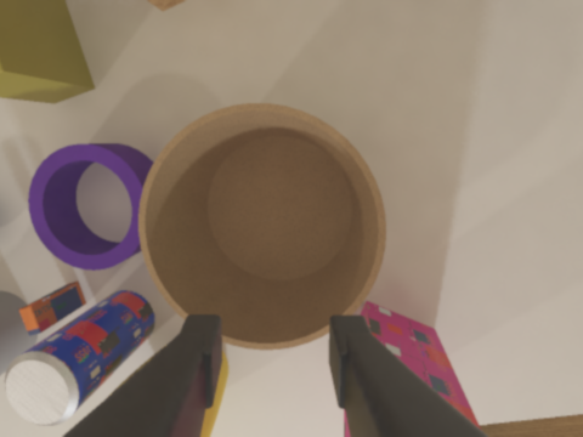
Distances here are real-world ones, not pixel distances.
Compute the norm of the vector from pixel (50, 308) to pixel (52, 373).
4.1 inches.

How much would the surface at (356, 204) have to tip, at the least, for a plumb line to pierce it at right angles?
74 degrees.

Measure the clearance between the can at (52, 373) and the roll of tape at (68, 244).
1.2 inches.

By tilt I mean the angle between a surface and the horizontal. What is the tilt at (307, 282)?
74 degrees.

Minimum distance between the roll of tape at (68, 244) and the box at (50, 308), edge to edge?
1.4 inches.

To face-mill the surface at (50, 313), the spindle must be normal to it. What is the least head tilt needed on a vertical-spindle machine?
90 degrees.

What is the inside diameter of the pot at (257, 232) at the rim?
6.0 inches.

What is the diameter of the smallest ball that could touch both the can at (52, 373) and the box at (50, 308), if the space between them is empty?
0.7 inches.

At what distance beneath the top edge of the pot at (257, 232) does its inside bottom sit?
3.7 inches.

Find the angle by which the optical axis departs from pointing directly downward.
12 degrees.

